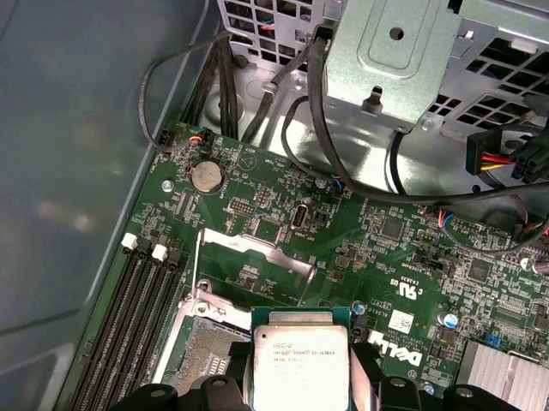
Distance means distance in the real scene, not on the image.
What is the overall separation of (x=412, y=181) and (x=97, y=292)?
0.22 meters

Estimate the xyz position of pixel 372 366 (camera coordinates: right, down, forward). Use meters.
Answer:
(0.038, 0.060, 0.129)

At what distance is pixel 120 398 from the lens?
0.21m

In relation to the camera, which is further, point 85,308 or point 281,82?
point 281,82

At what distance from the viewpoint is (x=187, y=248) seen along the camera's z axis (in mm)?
219

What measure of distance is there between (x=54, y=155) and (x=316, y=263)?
0.15 m

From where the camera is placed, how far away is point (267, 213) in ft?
0.72

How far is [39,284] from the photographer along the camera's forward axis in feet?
0.54

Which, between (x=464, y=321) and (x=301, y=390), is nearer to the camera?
(x=301, y=390)

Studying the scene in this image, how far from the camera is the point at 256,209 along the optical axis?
22.0 cm

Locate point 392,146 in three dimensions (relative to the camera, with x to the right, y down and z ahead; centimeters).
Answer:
(8.0, -4.3, 22.7)

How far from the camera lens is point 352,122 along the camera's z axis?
23.7cm

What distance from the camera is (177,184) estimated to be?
22.4 centimetres

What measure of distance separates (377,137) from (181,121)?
0.14m

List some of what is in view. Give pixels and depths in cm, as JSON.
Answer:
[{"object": "silver metal cage", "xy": [395, 51], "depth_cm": 14.1}, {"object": "cover", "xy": [257, 250], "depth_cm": 21.7}, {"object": "cpu", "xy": [298, 360], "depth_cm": 14.9}, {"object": "round silver battery", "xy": [206, 176], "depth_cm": 21.9}]

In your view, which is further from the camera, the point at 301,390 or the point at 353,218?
the point at 353,218

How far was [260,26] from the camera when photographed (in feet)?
0.66

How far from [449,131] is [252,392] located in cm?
20.7
